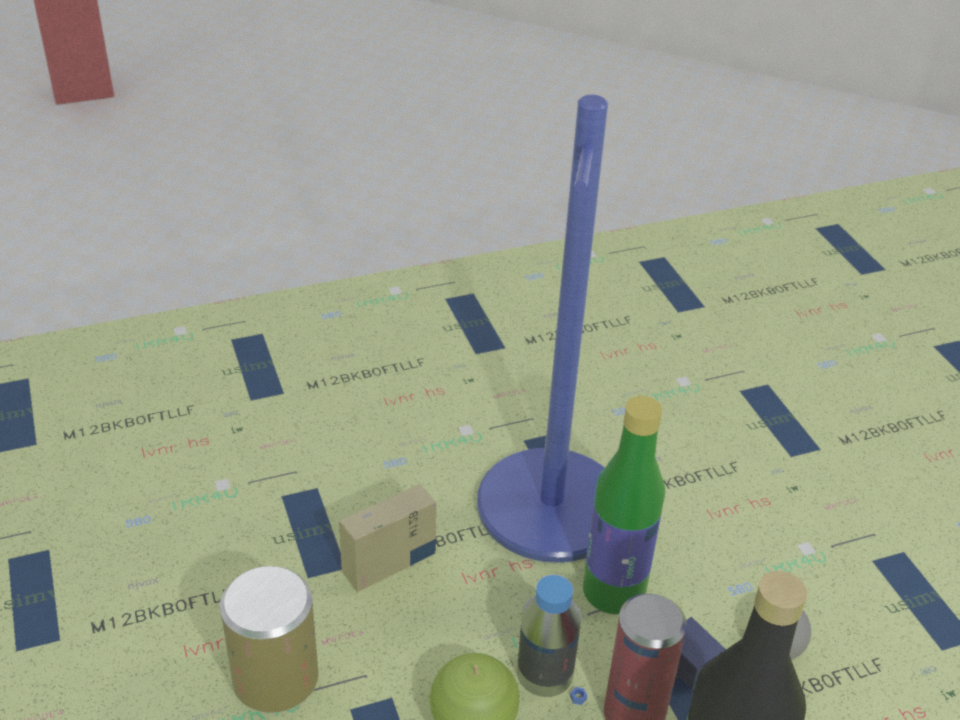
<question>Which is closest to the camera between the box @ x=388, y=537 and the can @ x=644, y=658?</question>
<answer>the can</answer>
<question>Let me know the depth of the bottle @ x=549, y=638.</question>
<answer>99.5 cm</answer>
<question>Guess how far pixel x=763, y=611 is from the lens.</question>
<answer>76.1 cm</answer>
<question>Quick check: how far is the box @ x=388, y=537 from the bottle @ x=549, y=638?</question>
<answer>19.1 cm</answer>
